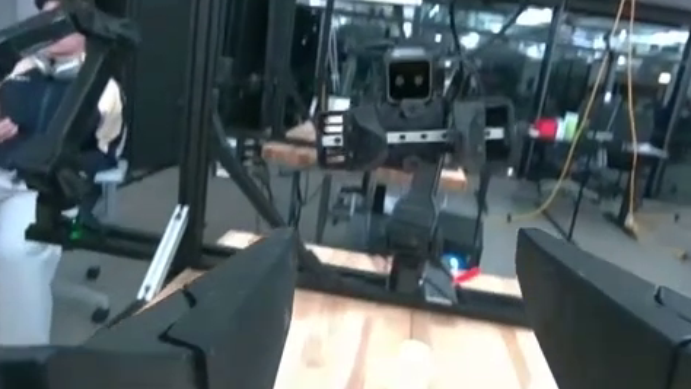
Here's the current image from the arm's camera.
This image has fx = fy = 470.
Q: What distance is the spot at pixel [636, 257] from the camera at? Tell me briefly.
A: Seen from the camera, the spot at pixel [636, 257] lies at a depth of 3.36 m.
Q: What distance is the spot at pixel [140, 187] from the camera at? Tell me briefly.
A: Seen from the camera, the spot at pixel [140, 187] lies at a depth of 3.60 m.
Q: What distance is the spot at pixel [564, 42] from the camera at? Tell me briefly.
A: Seen from the camera, the spot at pixel [564, 42] lies at a depth of 4.02 m.
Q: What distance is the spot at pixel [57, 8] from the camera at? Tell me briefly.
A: Seen from the camera, the spot at pixel [57, 8] lies at a depth of 0.73 m.
